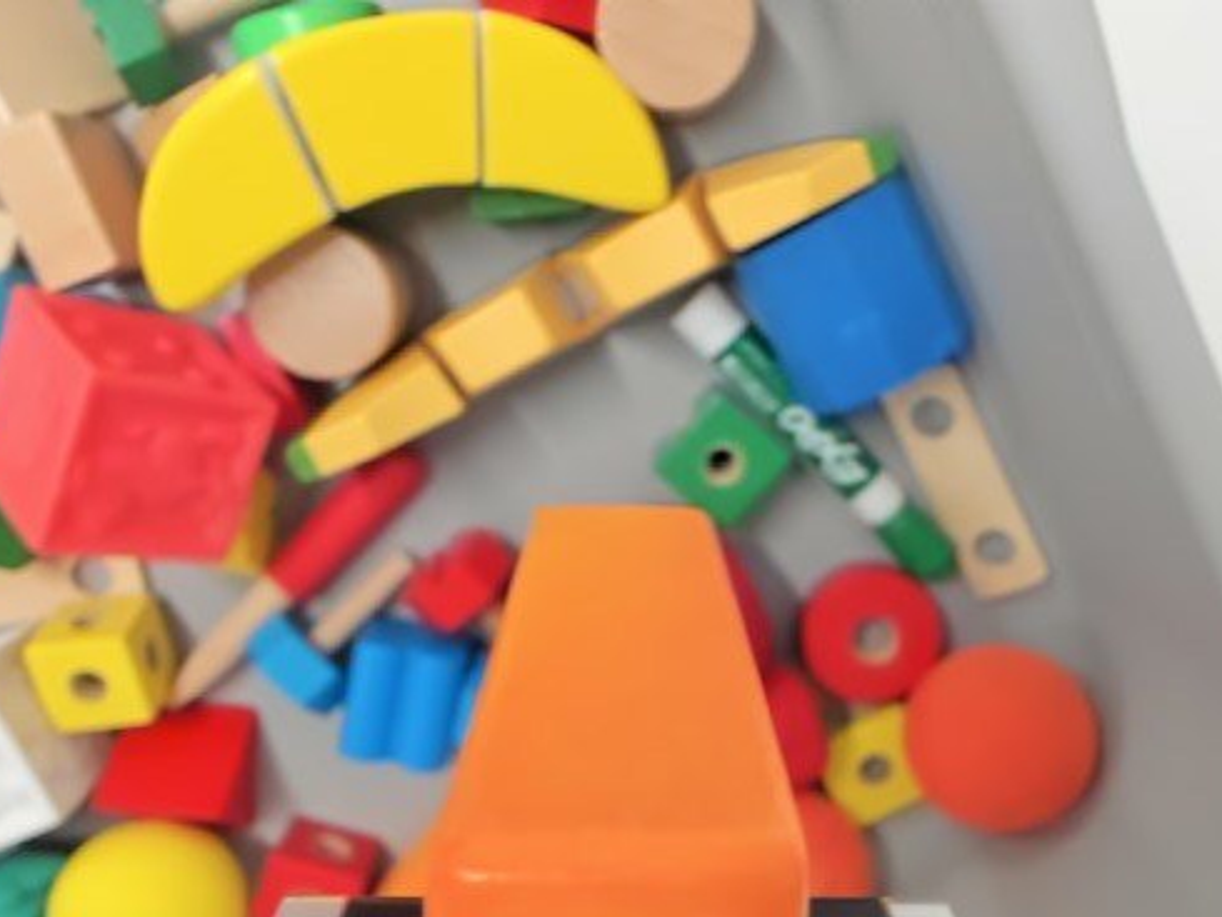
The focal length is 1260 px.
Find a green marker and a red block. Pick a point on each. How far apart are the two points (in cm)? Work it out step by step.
Green marker: pixel (710, 323), depth ≈ 38.9 cm
Red block: pixel (323, 860), depth ≈ 42.7 cm
Gap across the image ≈ 21.6 cm
Depth gap = 42.7 - 38.9 = 3.8 cm
Straight-line distance = sqrt(gap across the image^2 + depth gap^2) = sqrt(21.6^2 + 3.8^2) = 21.9 cm
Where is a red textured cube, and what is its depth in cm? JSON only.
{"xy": [123, 431], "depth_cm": 33.6}
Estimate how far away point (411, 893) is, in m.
0.41
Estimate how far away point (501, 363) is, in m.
0.36
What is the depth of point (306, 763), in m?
0.45
